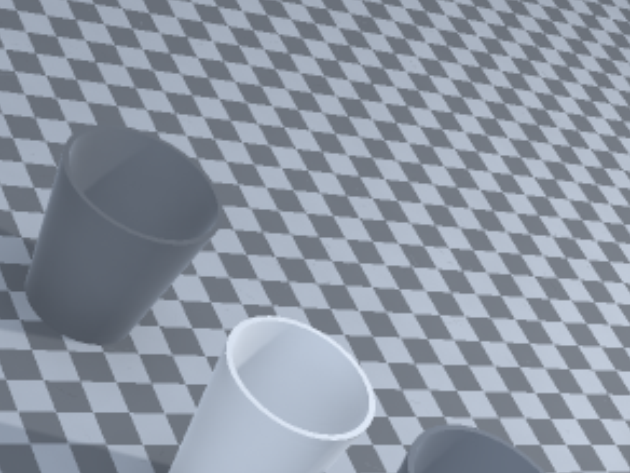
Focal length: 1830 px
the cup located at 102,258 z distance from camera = 85.2 centimetres
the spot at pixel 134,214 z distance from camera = 92.1 centimetres
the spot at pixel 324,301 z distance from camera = 101.5 centimetres
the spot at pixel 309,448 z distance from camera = 77.3 centimetres
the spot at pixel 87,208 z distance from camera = 84.1 centimetres
